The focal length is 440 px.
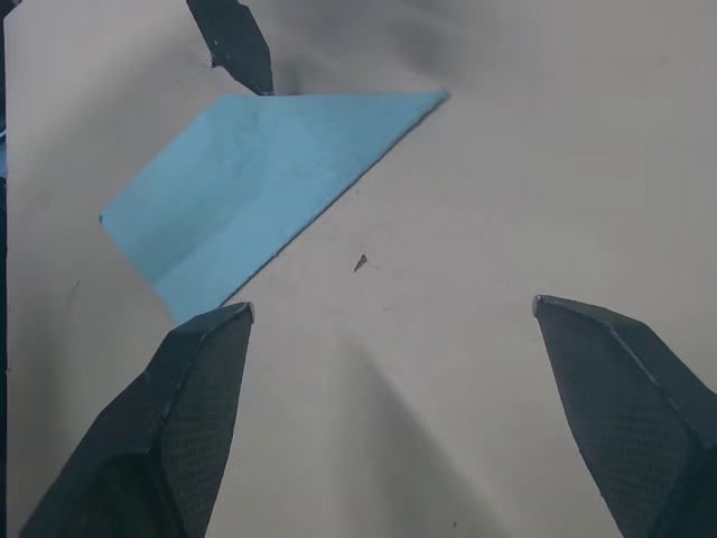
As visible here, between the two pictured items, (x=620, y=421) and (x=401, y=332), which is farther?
(x=401, y=332)

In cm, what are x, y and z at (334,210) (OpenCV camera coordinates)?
(-1.1, -2.5, 19.7)

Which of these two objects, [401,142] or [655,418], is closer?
[655,418]

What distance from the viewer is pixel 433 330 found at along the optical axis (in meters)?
0.16

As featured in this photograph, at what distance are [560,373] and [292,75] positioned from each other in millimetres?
225

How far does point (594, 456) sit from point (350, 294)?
11.0cm

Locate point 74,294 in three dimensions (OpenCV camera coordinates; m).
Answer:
(-0.158, 0.016, 0.240)

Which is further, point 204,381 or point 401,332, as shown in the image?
point 401,332

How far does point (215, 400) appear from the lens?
0.247 ft

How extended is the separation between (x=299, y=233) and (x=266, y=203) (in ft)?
0.09

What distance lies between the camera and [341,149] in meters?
0.21

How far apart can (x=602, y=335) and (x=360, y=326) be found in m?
0.10

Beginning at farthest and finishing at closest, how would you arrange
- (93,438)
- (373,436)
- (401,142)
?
1. (401,142)
2. (373,436)
3. (93,438)

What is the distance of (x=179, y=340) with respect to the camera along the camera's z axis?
0.07 meters

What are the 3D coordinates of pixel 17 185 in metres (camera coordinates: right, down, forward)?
(-0.261, -0.061, 0.329)

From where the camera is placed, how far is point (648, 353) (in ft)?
0.22

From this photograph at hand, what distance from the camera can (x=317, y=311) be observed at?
177 mm

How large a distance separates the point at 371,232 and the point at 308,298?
0.04 m

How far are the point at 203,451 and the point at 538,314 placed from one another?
0.250ft

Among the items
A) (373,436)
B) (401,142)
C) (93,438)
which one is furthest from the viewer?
(401,142)

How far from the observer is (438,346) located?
0.499 feet

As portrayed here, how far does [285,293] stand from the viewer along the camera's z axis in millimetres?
186

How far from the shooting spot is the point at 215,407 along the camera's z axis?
7.5 cm
